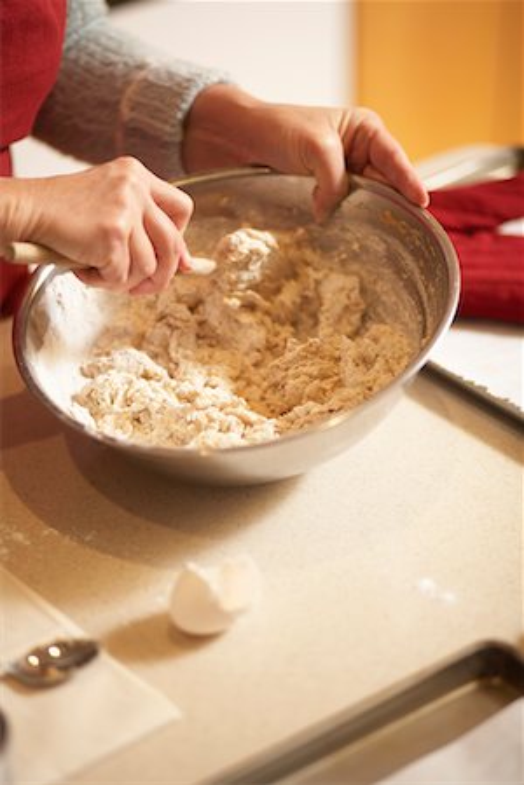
1. How long is the stainless steel mixing bowl in mm? Reply in plain English.
I'd put the stainless steel mixing bowl at 281 mm.
2. Estimate the distance between the camera and the stainless steel mixing bowl. (in mm) Reply in plain English.
It's roughly 1200 mm from the lens.
3. What depth does the camera see the dough at in mm? Reply in plain English.
That's 1176 mm.
4. How long is the dough from one end to the other in mm? Reply in plain English.
My estimate is 221 mm.
